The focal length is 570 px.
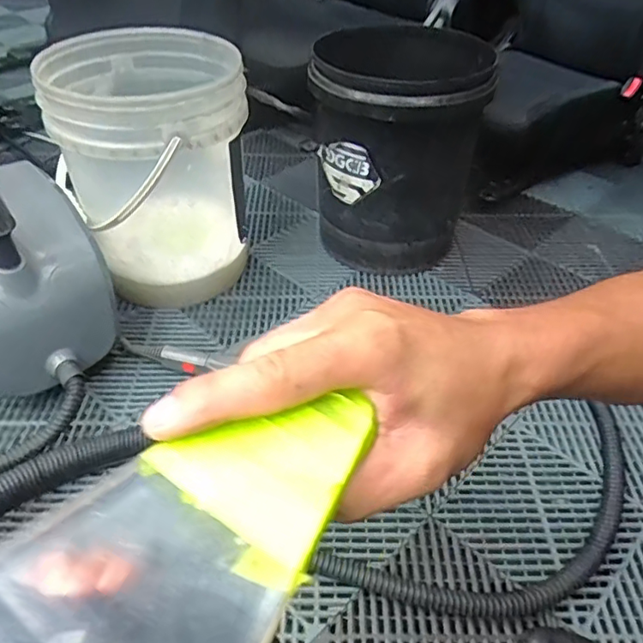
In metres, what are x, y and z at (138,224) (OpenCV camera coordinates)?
(-0.271, -0.144, 0.838)

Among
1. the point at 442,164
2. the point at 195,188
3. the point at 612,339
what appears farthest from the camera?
the point at 442,164

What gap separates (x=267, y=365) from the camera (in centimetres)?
20.1

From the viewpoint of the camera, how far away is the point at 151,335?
90.9 cm

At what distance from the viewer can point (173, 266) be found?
909mm

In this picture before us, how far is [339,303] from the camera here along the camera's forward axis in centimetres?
23.4

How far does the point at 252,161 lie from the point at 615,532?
103.3 centimetres

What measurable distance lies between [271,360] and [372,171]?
0.725 m

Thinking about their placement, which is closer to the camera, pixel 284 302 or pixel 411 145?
pixel 411 145

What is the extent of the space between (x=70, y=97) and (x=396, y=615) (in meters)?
0.737

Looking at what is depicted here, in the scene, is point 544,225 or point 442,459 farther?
point 544,225

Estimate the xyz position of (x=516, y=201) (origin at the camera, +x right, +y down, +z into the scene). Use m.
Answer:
(0.411, -0.252, 1.194)

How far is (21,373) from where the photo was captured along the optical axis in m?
0.755

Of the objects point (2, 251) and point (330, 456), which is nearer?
point (330, 456)

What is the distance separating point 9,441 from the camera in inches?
30.39

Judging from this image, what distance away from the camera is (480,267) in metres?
1.042

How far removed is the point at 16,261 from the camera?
72.6 centimetres

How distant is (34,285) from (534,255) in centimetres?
85.1

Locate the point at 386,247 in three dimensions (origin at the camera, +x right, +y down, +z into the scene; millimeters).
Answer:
(112, -128, 977)

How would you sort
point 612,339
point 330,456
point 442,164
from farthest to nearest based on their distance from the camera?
1. point 442,164
2. point 612,339
3. point 330,456

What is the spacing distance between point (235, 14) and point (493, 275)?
80.1 cm

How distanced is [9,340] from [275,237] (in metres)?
0.518

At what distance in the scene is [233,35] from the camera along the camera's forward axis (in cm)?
126.3
